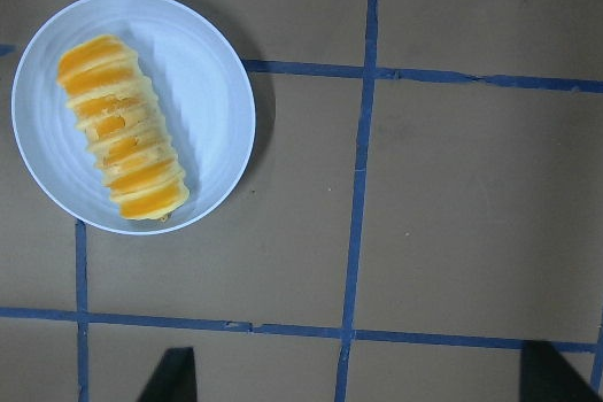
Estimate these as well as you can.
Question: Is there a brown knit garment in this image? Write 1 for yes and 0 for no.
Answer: 0

Question: Give a pixel on a plate, and its distance along the optical axis in cm. (Use "N/A" if it's out of view.)
Answer: x=211, y=94, 45.3 cm

